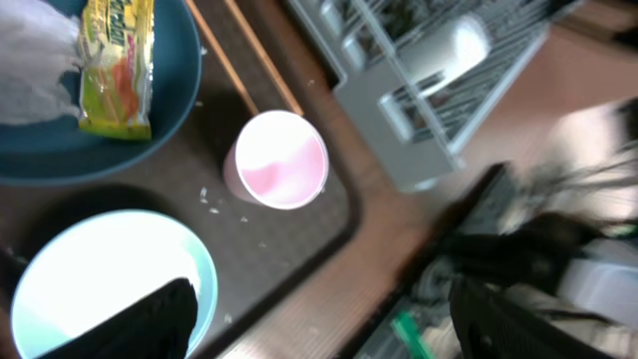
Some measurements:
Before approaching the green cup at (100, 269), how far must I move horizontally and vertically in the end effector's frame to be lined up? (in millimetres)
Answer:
Left: 169 mm, then down: 98 mm.
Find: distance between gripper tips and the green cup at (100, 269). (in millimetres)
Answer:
229 mm.
